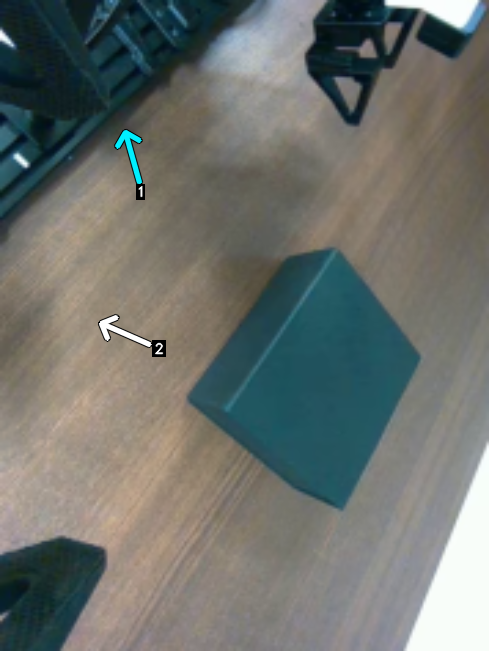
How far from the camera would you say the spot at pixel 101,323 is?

~407 mm.

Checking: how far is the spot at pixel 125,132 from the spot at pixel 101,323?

~186 mm.

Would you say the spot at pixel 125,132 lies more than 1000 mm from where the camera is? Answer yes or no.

No.

